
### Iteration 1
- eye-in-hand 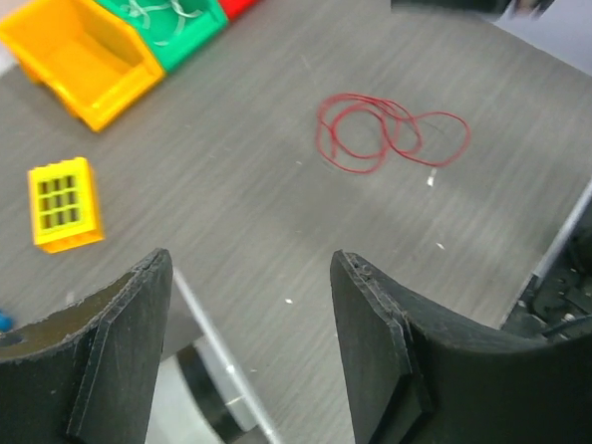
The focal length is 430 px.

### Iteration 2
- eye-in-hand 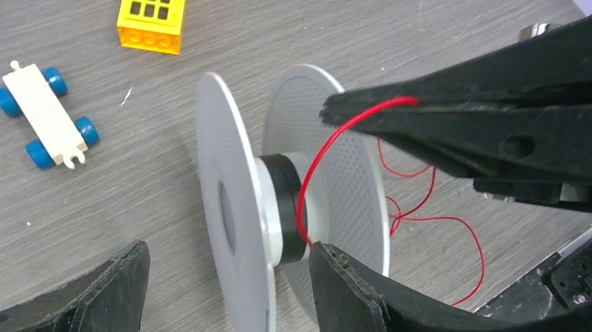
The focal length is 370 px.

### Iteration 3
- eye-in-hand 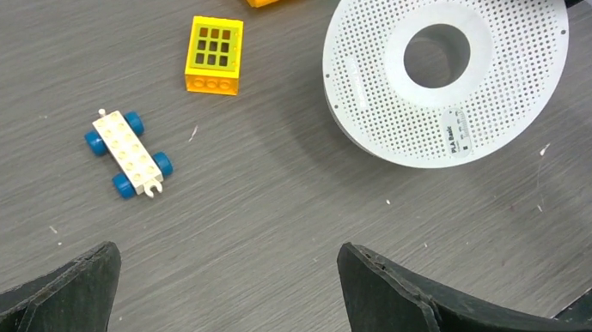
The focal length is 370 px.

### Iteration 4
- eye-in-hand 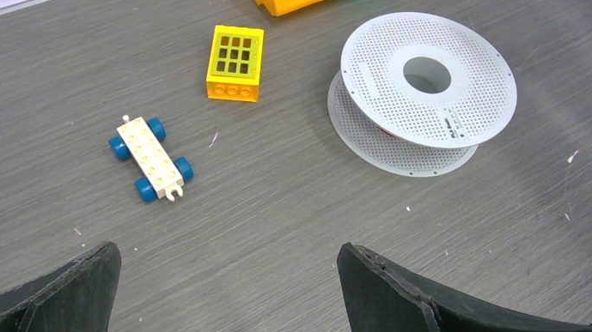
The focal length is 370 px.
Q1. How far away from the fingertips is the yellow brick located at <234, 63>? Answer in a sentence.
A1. That's about 36.6 cm.

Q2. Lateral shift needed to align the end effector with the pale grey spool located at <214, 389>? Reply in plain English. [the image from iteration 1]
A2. Roughly 3.4 cm to the left for the pale grey spool located at <214, 389>.

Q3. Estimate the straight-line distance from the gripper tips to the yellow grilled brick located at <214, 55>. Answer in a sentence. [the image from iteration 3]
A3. I'd put it at 36.3 cm.

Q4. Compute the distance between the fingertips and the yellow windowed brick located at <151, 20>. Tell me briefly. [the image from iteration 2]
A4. About 32.8 cm straight-line.

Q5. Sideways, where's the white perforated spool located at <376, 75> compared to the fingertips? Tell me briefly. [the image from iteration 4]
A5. 15.5 cm to the right, roughly.

